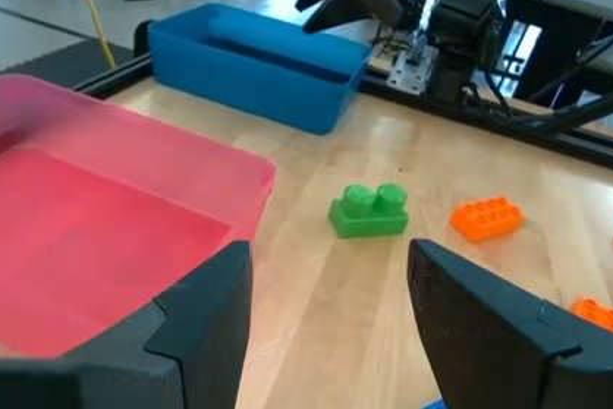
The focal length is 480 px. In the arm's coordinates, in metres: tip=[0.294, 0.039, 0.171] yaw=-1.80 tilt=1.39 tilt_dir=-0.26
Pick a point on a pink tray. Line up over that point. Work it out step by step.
Pink tray: at (19, 201)
Going straight down, the gripper lands: below the image
Error right in the image ≈ -0.192 m
Error up in the image ≈ 0.232 m
Image right, in the arm's axes = (cos(yaw), sin(yaw)) = (cos(-1.80), sin(-1.80)) = (-0.227, -0.974)
Image up, in the arm's axes = (-sin(yaw), cos(yaw)) = (0.974, -0.227)
Move = error right × image right + error up × image up = -0.192 × (-0.227, -0.974) + 0.232 × (0.974, -0.227) = (0.270, 0.134) m
Target = tip + move = (0.294, 0.039) + (0.270, 0.134) = (0.564, 0.173) m
Distance to move = √(0.270² + 0.134²) = 0.301 m
Already lined up (within 0.02 m)? 0.301 ≥ 0.02, so no
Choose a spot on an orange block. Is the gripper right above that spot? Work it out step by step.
Orange block: at (486, 219)
Going straight down, the gripper lands: below the image
Error right in the image ≈ 0.206 m
Error up in the image ≈ 0.275 m
Image right, in the arm's axes = (cos(yaw), sin(yaw)) = (cos(-1.80), sin(-1.80)) = (-0.227, -0.974)
Image up, in the arm's axes = (-sin(yaw), cos(yaw)) = (0.974, -0.227)
Move = error right × image right + error up × image up = 0.206 × (-0.227, -0.974) + 0.275 × (0.974, -0.227) = (0.221, -0.263) m
Target = tip + move = (0.294, 0.039) + (0.221, -0.263) = (0.515, -0.224) m
Distance to move = √(0.221² + (-0.263)²) = 0.344 m
Lined up (within 0.02 m)? 0.344 ≥ 0.02, so no
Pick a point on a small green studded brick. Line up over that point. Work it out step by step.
Small green studded brick: at (368, 214)
Going straight down, the gripper lands: below the image
Error right in the image ≈ 0.092 m
Error up in the image ≈ 0.257 m
Image right, in the arm's axes = (cos(yaw), sin(yaw)) = (cos(-1.80), sin(-1.80)) = (-0.227, -0.974)
Image up, in the arm's axes = (-sin(yaw), cos(yaw)) = (0.974, -0.227)
Move = error right × image right + error up × image up = 0.092 × (-0.227, -0.974) + 0.257 × (0.974, -0.227) = (0.229, -0.148) m
Target = tip + move = (0.294, 0.039) + (0.229, -0.148) = (0.523, -0.109) m
Distance to move = √(0.229² + (-0.148)²) = 0.273 m
Already lined up (within 0.02 m)? 0.273 ≥ 0.02, so no
